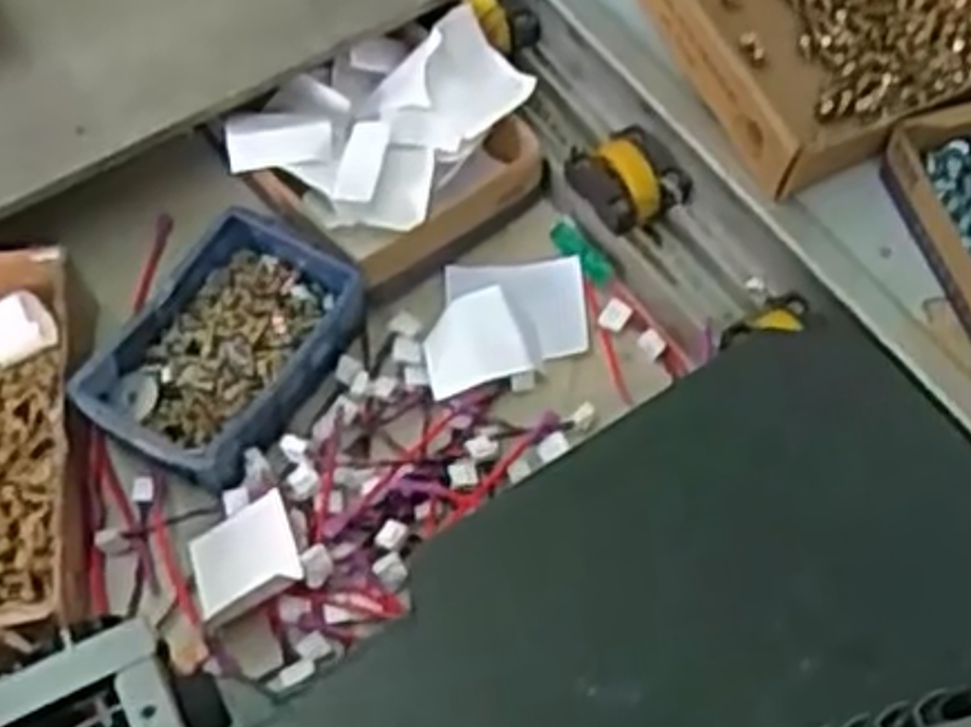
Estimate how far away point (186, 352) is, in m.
0.734
